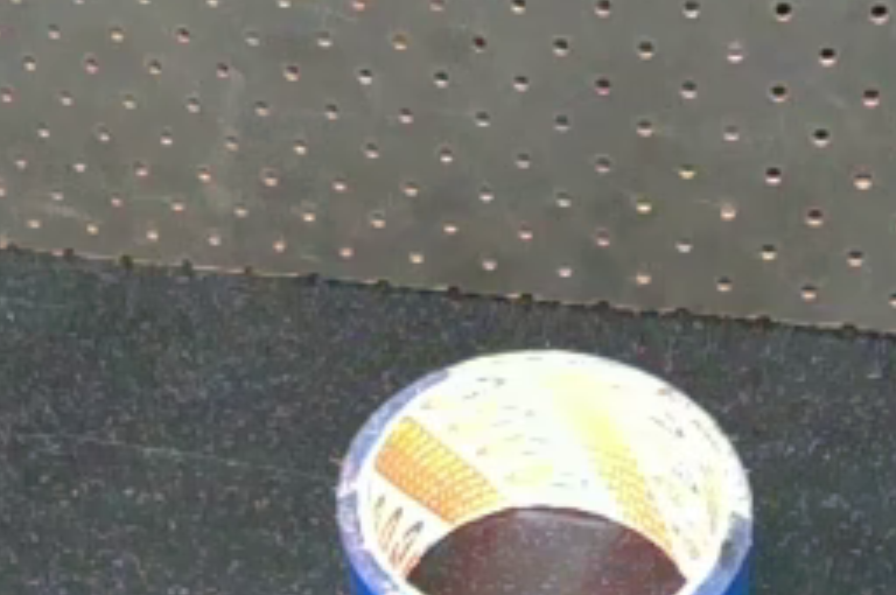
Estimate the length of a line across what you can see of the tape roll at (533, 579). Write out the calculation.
Real span ≈ 8.1 cm
Edges: (351, 579), (747, 579)
Span in pixels = 747 - 351 = 396 px
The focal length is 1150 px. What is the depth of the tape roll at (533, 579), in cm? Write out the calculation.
Distance = focal length · real span / span in pixels = 1150 · 8.1 / 396 = 23.5 cm
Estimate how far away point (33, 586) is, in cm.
30.5
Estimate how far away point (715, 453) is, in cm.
25.8
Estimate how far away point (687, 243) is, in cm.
37.1
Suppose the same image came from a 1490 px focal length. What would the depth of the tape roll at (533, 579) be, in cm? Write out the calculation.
Distance = focal length · real span / span in pixels = 1490 · 8.1 / 396 = 30.5 cm
